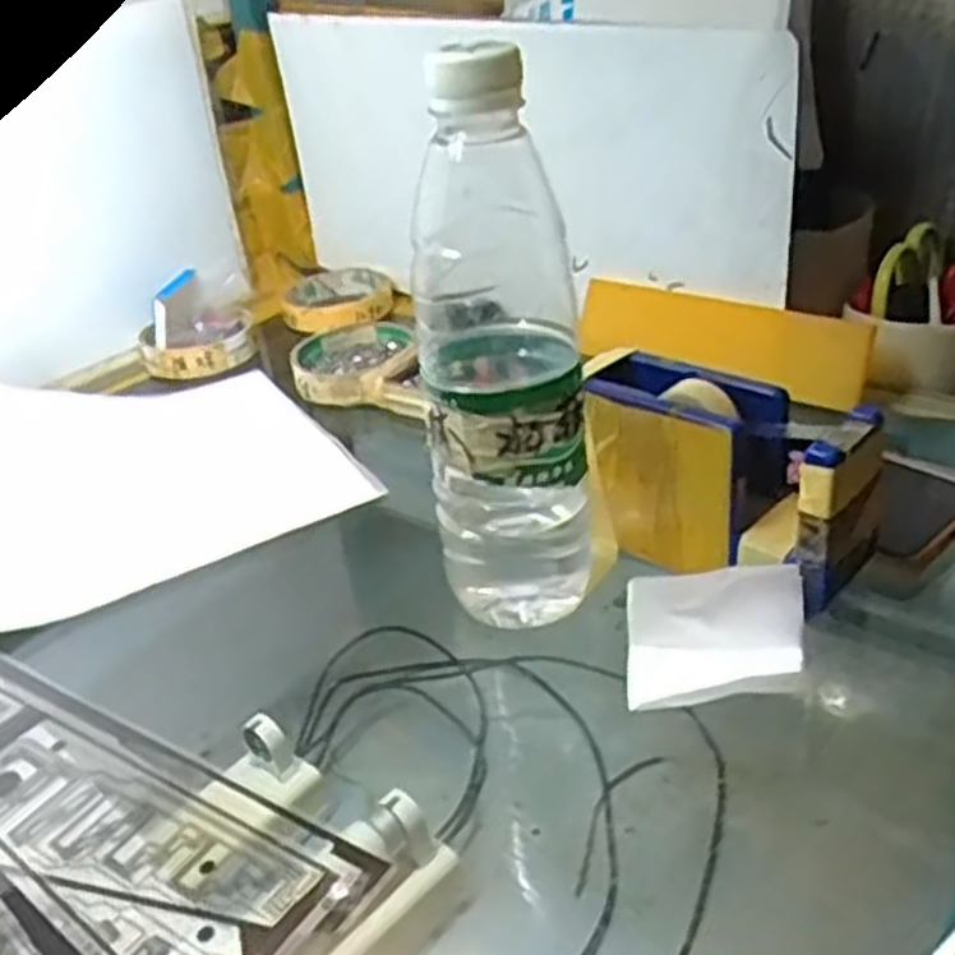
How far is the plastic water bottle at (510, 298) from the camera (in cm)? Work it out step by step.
Edges: (473, 44), (525, 629)
Actual size: about 23.4 cm
Size in the image = sqrt((525 - 473)^2 + (629 - 44)^2) = 587 px
Focal length: about 990 px
Distance = focal length * actual size / size in the image = 990 * 23.4 / 587 = 39.5 cm
